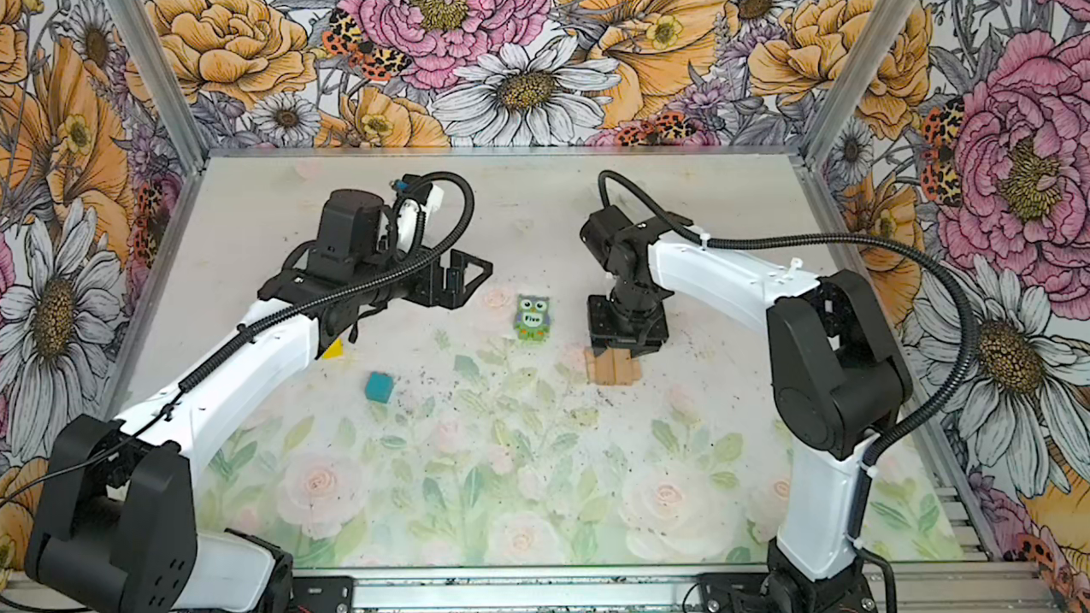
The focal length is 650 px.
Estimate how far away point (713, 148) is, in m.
1.293
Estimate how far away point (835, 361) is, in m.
0.521
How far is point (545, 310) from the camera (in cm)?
101.1
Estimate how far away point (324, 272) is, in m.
0.660
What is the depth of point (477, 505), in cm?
83.7
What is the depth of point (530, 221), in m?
1.136
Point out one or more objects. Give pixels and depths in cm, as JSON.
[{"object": "green owl number toy", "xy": [531, 315], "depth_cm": 99.6}, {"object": "teal small cube", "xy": [378, 385], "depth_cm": 94.1}]
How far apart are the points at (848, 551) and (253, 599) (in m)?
0.579
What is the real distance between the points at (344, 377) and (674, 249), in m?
0.524
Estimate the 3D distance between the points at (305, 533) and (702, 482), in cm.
51.4
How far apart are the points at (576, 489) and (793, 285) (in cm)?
43.9
